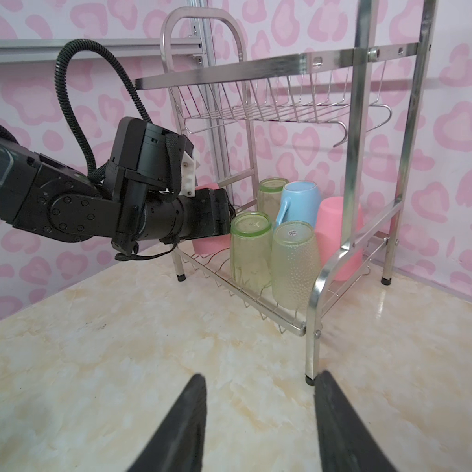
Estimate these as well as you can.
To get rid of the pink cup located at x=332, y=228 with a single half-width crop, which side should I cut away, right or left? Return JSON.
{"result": "right"}

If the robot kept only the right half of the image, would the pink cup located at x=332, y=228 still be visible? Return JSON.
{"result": "yes"}

